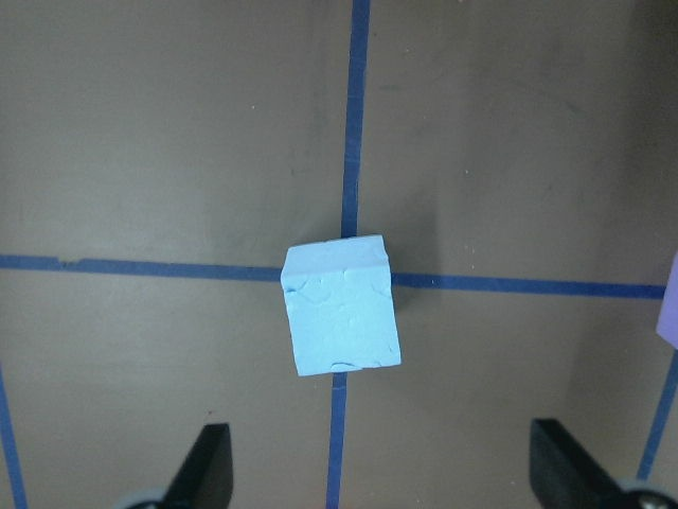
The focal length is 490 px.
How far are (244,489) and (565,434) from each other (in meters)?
0.32

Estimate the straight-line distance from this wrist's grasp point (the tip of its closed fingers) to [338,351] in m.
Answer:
0.12

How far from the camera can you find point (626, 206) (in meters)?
0.31

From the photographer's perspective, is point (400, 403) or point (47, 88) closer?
point (47, 88)

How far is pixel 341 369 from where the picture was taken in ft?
0.92

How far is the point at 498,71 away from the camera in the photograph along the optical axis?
287 mm

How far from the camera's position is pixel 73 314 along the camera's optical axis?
0.34 metres

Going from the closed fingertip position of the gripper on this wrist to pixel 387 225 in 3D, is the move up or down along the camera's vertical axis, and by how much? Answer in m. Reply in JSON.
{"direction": "up", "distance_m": 0.076}

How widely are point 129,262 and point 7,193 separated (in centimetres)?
8.5

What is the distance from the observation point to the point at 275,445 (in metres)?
0.37

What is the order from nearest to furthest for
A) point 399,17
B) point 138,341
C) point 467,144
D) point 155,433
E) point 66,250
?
1. point 399,17
2. point 467,144
3. point 66,250
4. point 138,341
5. point 155,433

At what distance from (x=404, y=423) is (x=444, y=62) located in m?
0.25

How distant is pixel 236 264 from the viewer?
0.33 meters

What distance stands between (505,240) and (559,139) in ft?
0.23

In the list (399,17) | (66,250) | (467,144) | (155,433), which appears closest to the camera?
(399,17)

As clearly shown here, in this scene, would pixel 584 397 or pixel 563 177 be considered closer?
pixel 563 177

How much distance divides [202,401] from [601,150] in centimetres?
31.6

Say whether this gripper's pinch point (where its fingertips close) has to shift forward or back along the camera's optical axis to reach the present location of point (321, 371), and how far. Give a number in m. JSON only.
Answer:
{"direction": "forward", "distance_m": 0.121}

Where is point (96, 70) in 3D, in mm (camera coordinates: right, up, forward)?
(-143, 108, 287)

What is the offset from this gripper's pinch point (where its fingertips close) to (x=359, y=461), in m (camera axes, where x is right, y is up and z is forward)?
(0.002, -0.100, 0.215)

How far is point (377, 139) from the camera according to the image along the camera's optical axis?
0.983 feet

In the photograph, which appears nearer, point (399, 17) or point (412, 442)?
point (399, 17)

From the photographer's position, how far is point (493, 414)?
36.1cm

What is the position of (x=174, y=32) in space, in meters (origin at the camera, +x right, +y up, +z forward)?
(-0.095, 0.127, 0.281)

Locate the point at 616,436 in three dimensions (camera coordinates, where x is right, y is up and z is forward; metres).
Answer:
(0.206, -0.136, 0.368)

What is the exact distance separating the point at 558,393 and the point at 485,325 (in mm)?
80

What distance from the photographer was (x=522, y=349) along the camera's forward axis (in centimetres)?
34.5
